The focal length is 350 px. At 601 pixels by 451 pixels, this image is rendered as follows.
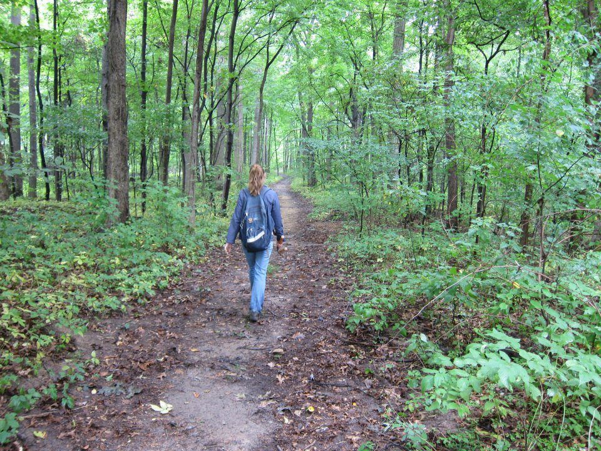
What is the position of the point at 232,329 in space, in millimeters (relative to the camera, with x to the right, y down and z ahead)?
(-1004, 1531, 5184)

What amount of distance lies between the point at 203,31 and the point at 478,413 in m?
10.4

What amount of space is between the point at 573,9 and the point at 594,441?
656 centimetres

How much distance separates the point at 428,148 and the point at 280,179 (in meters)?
37.5

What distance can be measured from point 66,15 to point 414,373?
59.3 feet

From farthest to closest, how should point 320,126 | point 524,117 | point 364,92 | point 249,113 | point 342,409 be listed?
point 249,113
point 320,126
point 364,92
point 524,117
point 342,409

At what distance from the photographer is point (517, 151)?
4.31 m

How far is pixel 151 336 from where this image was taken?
15.8ft

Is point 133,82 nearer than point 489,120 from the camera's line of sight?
No

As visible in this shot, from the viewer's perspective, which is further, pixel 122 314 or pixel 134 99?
pixel 134 99

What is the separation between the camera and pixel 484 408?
2.61m

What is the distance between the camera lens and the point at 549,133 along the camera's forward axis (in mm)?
3916

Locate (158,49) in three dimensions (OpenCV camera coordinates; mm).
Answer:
(-6769, -8346, 16672)

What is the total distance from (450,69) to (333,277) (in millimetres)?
6068

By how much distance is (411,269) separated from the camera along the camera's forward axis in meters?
6.46

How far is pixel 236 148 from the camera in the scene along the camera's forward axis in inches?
957

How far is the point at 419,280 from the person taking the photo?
4668 mm

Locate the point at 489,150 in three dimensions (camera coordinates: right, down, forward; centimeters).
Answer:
(399, -159, 741)

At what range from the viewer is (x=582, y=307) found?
397cm

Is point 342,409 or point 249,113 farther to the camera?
point 249,113

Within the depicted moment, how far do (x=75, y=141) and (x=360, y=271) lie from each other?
40.8 ft

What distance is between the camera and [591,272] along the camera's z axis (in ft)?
13.3

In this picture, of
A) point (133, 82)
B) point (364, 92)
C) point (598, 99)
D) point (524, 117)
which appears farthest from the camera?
point (133, 82)
